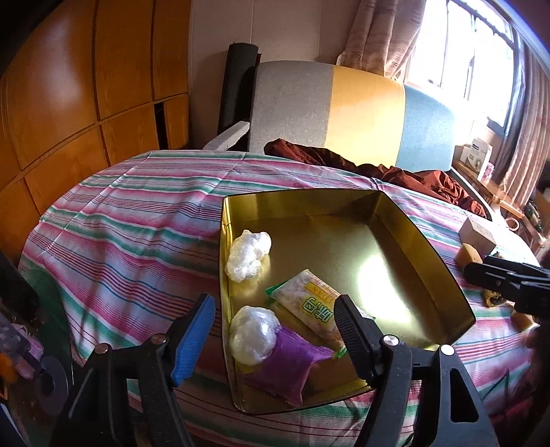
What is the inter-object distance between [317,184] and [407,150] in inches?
30.81

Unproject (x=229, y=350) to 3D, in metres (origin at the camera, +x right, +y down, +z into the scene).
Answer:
(-0.036, 0.091, 0.154)

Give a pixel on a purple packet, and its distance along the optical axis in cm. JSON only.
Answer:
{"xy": [292, 364], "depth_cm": 14.9}

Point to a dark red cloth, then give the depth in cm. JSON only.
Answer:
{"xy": [395, 169], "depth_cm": 48.7}

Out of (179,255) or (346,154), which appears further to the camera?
(346,154)

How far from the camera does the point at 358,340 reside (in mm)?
76

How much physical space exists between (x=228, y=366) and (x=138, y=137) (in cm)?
105.3

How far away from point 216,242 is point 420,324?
303 mm

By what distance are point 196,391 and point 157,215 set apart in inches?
11.91

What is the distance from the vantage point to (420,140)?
0.790 metres

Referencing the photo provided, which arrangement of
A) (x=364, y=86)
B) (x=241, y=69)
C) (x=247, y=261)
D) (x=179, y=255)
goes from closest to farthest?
(x=247, y=261) < (x=179, y=255) < (x=364, y=86) < (x=241, y=69)

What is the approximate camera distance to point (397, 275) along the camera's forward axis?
0.864 feet

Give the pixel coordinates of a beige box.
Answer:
(477, 234)

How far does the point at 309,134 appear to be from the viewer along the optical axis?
90.8 centimetres

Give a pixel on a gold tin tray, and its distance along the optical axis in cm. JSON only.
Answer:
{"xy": [436, 272], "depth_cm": 22.4}

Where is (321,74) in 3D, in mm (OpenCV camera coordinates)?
(230, -784, 753)

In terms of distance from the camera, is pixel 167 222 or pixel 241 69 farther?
pixel 241 69

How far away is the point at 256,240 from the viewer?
0.253 metres

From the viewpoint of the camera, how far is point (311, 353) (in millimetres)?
156

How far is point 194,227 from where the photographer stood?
0.323 metres

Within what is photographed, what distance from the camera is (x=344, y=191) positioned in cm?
32.7

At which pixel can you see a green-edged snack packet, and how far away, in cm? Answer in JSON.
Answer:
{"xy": [309, 306], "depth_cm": 20.0}
